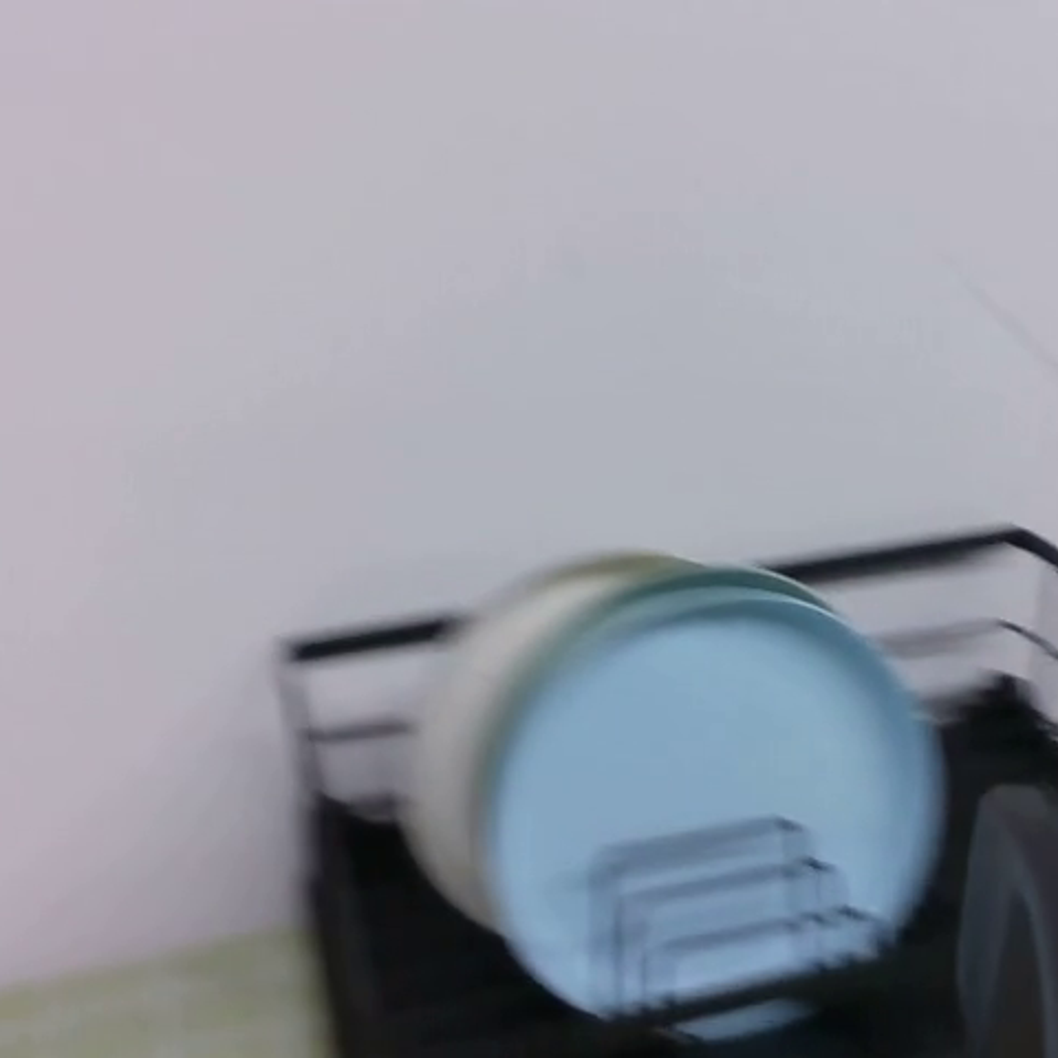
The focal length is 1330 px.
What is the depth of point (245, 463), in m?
0.602
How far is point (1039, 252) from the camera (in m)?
0.678
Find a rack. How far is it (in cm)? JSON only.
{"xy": [422, 981], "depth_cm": 59.7}
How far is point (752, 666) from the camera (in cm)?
56.4
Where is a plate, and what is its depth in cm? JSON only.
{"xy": [706, 704], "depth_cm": 56.3}
